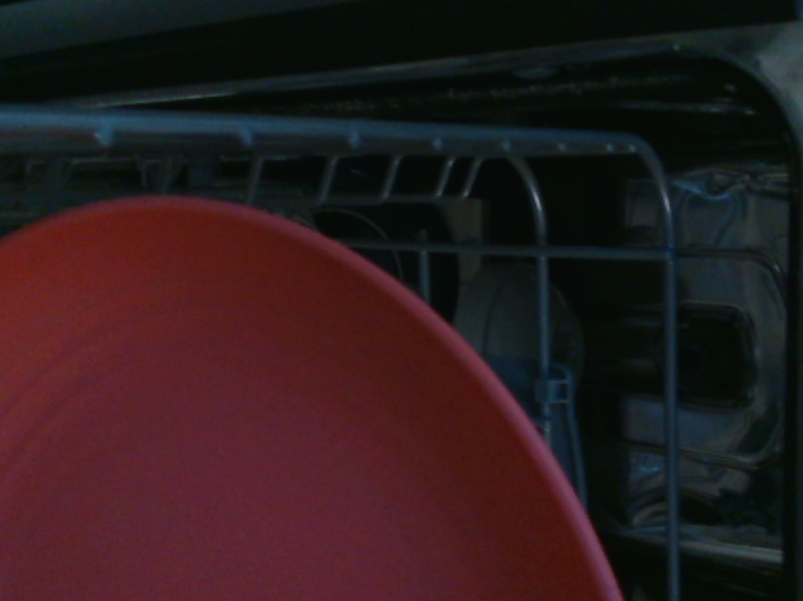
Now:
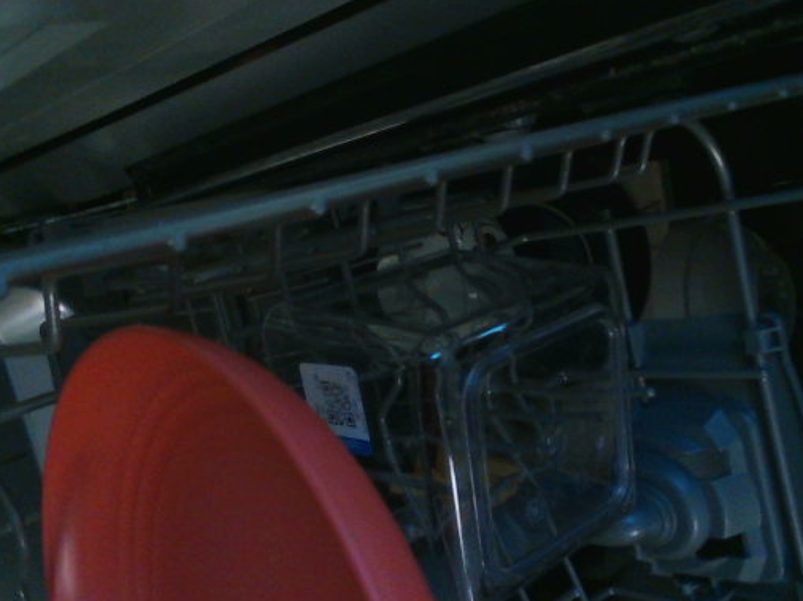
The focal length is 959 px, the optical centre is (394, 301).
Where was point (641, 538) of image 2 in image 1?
hidden
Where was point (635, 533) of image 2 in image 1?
hidden
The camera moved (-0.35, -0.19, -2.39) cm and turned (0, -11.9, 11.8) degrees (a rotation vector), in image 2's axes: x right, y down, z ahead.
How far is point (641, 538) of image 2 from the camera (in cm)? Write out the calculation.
Match in image 1: hidden, so can't triangulate
Depth ≈ 46.0 cm
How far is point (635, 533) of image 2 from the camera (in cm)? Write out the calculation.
Match in image 1: hidden, so can't triangulate
Depth ≈ 45.8 cm
